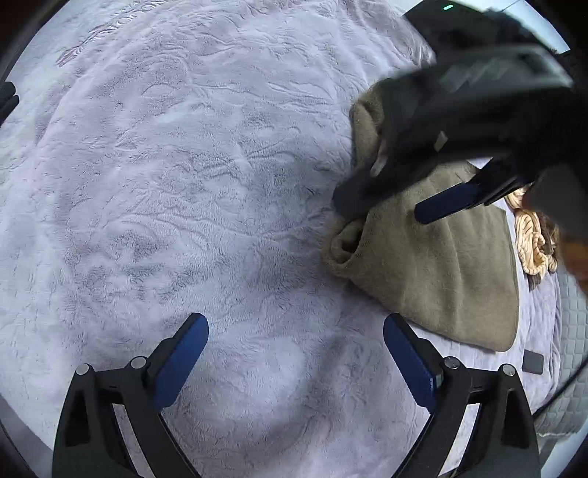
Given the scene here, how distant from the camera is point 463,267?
21.4 cm

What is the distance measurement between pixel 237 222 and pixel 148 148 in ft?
0.275

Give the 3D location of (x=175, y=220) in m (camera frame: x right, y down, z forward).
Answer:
(-0.071, -0.018, 0.119)

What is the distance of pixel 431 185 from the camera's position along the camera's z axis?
203 millimetres

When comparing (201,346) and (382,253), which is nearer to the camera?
(201,346)

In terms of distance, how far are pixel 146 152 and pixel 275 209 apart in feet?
0.326

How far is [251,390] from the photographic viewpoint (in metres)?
0.114

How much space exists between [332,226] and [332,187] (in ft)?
0.105

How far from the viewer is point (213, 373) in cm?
10.8

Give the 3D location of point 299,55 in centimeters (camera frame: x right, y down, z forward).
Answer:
(0.4, -21.6, 18.3)

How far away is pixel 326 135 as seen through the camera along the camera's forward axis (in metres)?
0.174

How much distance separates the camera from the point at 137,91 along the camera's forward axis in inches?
4.54

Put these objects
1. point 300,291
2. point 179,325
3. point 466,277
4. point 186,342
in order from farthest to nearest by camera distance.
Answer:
point 466,277 > point 300,291 > point 179,325 > point 186,342

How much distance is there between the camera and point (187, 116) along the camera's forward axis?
132 mm

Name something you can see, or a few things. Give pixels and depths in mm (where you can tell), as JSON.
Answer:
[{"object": "lavender plush blanket", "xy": [183, 183], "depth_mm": 125}, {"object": "cream cable-knit garment", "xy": [530, 242]}]

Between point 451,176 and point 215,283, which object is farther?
point 451,176

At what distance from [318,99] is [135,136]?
16.1cm

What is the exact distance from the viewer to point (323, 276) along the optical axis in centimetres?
14.8
